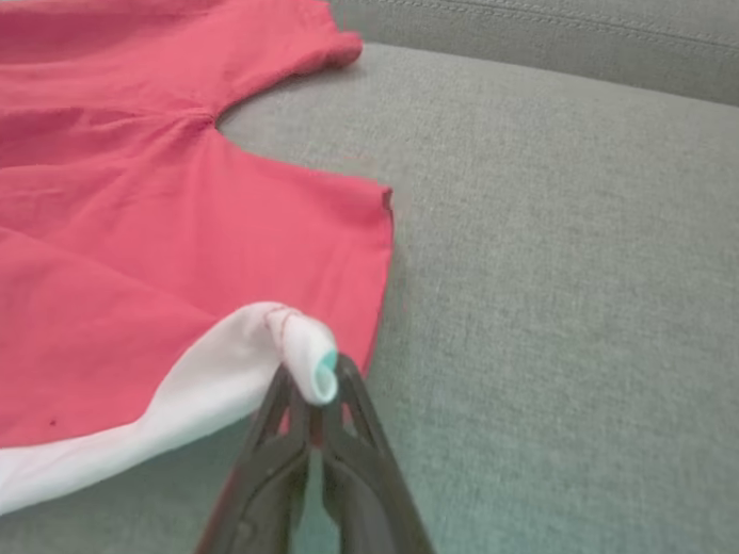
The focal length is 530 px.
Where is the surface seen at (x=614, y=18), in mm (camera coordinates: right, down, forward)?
(170, -180, 402)

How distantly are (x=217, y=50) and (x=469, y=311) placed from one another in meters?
0.18

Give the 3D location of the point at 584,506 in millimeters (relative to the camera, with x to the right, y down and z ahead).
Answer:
(60, 64, 148)

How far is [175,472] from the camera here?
0.457 feet

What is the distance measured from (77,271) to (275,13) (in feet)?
0.64

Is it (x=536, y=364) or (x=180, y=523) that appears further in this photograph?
(x=536, y=364)

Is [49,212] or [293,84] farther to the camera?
[293,84]

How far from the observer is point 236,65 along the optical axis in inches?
9.94

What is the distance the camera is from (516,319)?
0.599 feet

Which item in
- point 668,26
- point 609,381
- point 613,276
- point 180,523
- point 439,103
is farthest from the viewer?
point 668,26

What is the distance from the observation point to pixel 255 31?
275 mm

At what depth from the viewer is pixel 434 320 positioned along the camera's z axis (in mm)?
179

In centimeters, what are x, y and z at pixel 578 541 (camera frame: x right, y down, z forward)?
(5.7, 7.2, 14.2)

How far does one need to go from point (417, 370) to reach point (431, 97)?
0.507 feet

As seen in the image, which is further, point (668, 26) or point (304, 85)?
point (668, 26)

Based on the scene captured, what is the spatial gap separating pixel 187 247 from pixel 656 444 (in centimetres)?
16.0

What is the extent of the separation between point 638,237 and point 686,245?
1.8 centimetres

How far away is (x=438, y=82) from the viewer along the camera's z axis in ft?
0.92

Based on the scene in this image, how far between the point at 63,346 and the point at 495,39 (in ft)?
1.23

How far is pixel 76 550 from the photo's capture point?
0.13 metres

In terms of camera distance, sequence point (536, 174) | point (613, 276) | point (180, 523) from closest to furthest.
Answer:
1. point (180, 523)
2. point (613, 276)
3. point (536, 174)

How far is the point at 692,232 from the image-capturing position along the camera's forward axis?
0.22 m

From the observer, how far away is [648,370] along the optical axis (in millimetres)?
176
